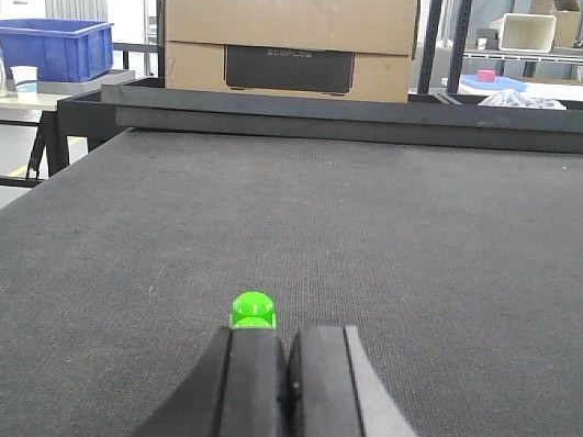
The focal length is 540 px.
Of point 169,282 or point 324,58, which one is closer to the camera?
point 169,282

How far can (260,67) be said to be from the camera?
1.025 m

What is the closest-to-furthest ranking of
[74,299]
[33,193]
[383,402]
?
[383,402]
[74,299]
[33,193]

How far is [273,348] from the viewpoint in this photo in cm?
10.0

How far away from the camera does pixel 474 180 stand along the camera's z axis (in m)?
0.830

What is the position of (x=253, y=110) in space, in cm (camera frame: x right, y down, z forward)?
(-7.3, -20.5, 102.5)

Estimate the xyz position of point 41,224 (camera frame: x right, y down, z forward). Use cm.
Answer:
(-27.0, 0.7, 58.3)

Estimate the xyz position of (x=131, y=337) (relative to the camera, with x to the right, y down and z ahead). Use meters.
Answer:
(-0.115, 0.086, 0.391)

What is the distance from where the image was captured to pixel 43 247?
527 millimetres

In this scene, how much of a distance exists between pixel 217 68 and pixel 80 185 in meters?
0.419

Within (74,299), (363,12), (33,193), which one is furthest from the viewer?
(363,12)

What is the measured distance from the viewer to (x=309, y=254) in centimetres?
54.6

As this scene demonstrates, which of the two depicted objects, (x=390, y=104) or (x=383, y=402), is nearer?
(x=383, y=402)

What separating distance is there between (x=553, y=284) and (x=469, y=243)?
0.103 meters

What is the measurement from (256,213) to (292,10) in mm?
509

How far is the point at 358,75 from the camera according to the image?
1026mm

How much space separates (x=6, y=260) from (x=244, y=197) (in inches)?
11.55

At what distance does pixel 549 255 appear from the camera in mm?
578

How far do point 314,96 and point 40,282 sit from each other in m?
0.696

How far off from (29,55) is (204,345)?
1.485 meters

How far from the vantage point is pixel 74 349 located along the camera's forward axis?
0.374 meters

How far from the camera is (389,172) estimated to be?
0.845 metres

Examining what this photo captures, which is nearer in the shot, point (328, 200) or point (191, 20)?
point (328, 200)
